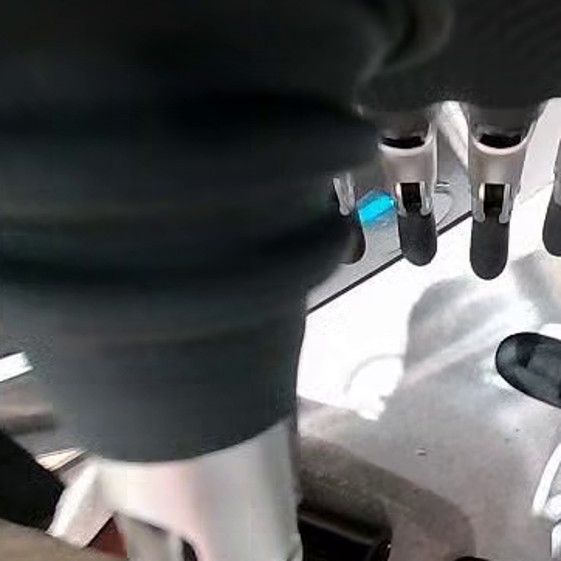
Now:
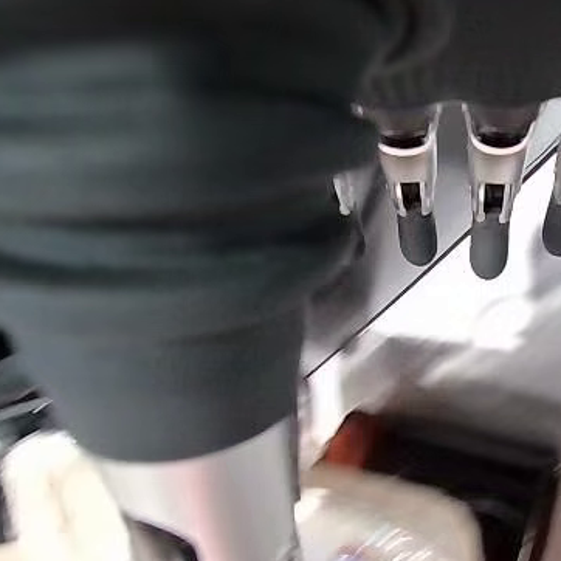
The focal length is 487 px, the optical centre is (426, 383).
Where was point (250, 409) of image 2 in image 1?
on the gripper
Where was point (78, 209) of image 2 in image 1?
on the gripper
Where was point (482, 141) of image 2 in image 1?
on the gripper
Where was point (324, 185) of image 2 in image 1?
on the gripper
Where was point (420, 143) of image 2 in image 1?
on the gripper
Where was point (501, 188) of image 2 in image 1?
on the gripper
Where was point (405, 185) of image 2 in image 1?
on the gripper
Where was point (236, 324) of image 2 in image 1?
on the gripper
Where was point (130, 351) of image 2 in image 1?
on the gripper
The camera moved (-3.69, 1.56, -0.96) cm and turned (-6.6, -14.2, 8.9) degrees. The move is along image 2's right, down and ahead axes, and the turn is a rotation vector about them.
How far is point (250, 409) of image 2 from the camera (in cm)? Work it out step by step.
Match in image 1: it moves with the camera, so can't triangulate
Depth ≈ 7.6 cm
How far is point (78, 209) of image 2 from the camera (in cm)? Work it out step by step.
Match in image 1: it moves with the camera, so can't triangulate
Depth ≈ 5.0 cm
